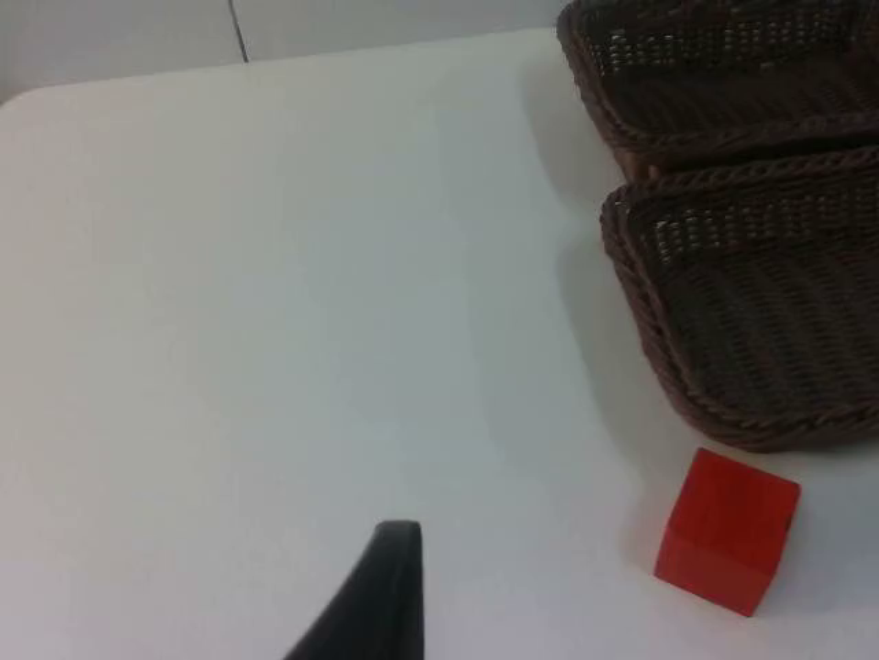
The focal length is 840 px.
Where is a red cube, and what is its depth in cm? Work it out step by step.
Location: (731, 519)
Endpoints: (703, 596), (751, 468)
Size in pixels = sqrt((751 - 703)^2 + (596 - 468)^2) = 137 px
Real size: about 6.5 cm
Depth = focal length * real size / size in pixels = 840 * 6.5 / 137 = 39.9 cm
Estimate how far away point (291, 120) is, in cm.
67.9
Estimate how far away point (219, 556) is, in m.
0.43
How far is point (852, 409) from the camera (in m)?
0.40
